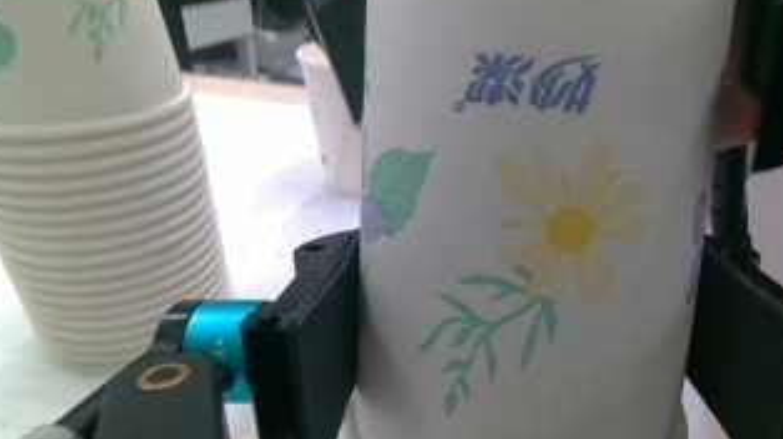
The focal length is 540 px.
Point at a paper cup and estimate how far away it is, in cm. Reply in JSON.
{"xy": [542, 118], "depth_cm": 6.8}
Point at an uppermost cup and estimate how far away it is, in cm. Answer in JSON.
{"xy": [58, 51], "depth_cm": 15.0}
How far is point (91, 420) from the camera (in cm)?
6.7
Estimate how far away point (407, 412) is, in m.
0.08
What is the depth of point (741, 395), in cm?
8.3
